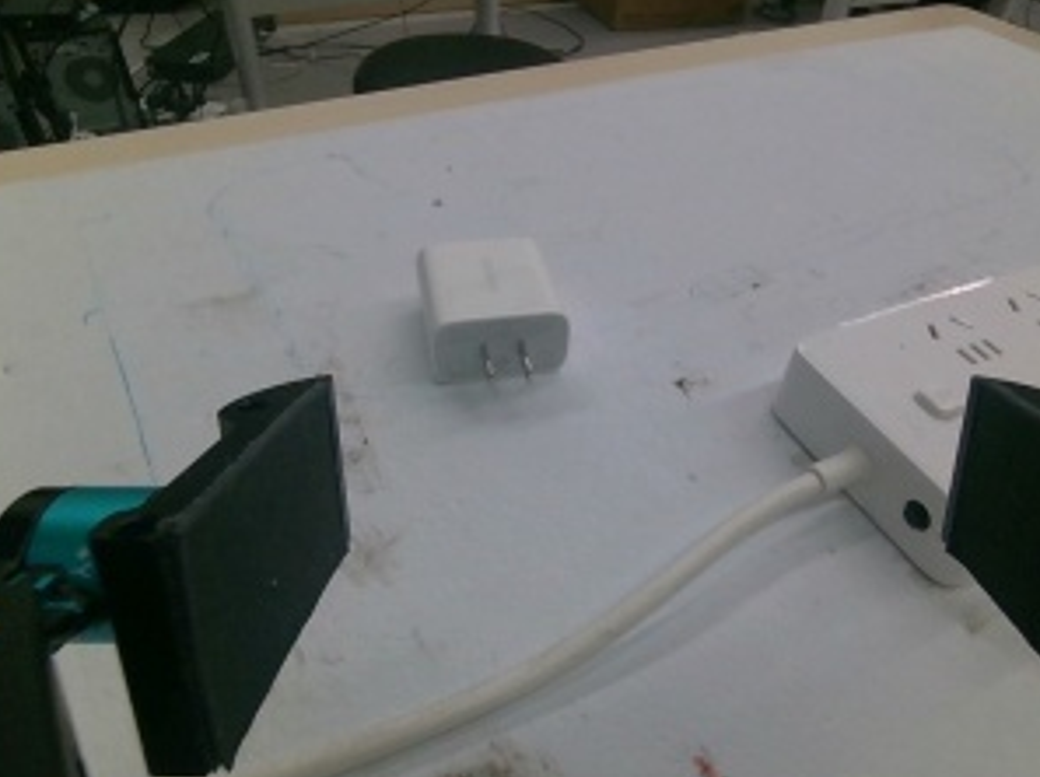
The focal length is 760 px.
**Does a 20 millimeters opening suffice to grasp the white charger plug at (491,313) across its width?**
no

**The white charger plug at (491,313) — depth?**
approximately 251 millimeters

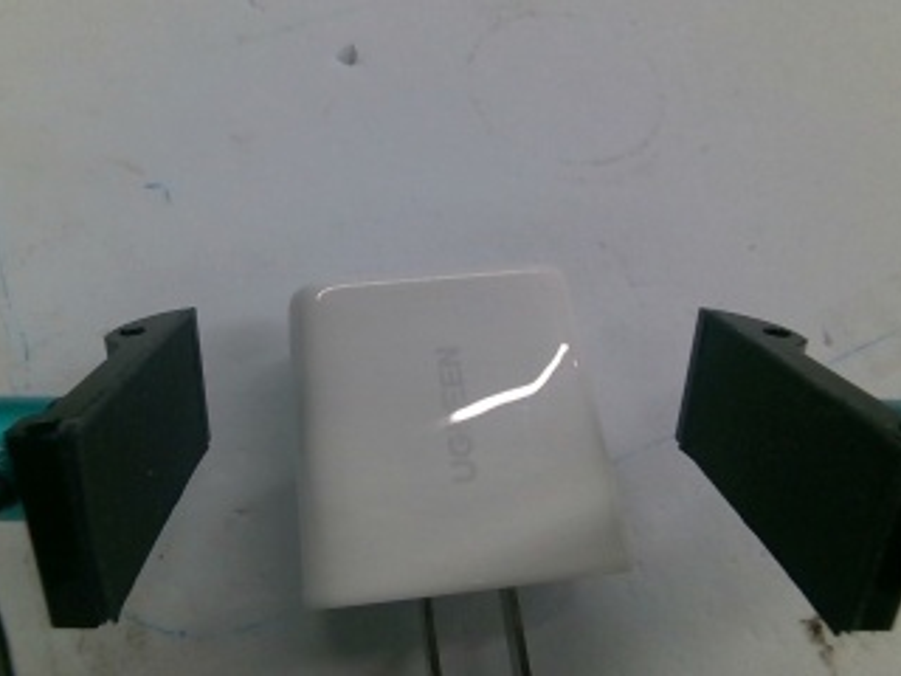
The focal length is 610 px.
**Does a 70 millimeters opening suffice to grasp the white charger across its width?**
yes

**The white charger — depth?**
approximately 84 millimeters

